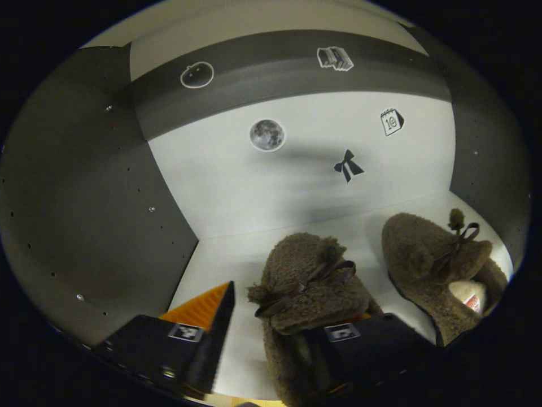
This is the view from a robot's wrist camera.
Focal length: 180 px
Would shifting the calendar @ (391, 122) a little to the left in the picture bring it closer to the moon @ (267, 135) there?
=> yes
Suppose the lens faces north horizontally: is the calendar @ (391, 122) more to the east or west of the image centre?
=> east
